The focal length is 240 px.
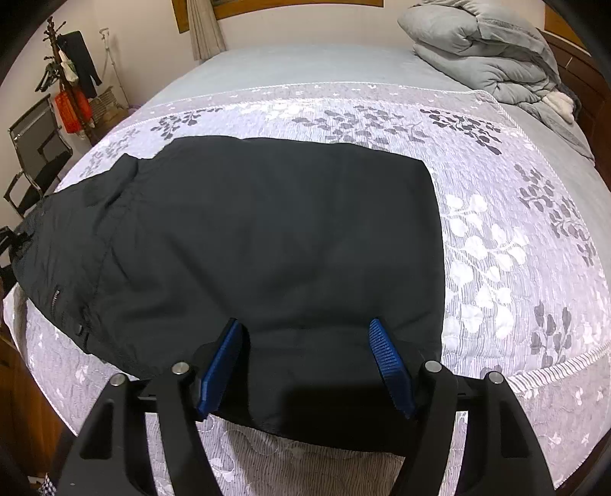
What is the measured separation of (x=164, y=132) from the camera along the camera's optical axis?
37.9 cm

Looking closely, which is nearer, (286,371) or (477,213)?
(286,371)

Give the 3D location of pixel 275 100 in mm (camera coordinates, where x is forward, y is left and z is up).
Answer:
(413, 63, 340)

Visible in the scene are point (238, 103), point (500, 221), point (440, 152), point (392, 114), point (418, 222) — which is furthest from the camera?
point (238, 103)

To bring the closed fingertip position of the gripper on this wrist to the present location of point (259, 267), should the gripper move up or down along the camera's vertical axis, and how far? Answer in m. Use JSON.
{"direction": "up", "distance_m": 0.032}

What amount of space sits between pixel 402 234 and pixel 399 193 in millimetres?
36

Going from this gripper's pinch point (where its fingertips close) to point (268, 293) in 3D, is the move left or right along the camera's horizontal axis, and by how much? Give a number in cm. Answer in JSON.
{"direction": "left", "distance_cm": 2.2}

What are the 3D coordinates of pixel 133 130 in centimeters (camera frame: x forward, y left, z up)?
(44.1, 47.1, 35.6)

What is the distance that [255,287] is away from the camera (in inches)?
5.32

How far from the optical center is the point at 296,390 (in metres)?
0.107

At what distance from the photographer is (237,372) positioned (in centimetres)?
11.3

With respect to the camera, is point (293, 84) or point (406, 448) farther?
point (293, 84)

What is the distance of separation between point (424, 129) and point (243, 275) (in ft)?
1.165

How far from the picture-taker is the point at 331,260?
0.138 m

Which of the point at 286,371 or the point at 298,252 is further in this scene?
the point at 298,252

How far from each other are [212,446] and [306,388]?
9.4cm

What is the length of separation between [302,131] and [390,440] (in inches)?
14.11

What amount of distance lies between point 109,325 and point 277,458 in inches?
6.10

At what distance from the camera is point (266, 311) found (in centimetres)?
13.0

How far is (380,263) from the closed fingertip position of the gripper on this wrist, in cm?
5.6

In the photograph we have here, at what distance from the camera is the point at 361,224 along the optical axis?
0.487 ft

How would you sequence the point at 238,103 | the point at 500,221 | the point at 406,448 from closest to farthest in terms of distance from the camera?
the point at 406,448 → the point at 500,221 → the point at 238,103

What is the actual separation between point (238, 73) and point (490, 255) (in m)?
0.921

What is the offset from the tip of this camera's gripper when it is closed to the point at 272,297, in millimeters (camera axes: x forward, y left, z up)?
(3, 19, 15)

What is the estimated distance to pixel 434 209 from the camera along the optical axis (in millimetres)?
153

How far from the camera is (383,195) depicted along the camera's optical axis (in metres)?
0.158

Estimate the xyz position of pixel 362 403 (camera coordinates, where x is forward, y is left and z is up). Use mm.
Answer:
(102, -30, -74)
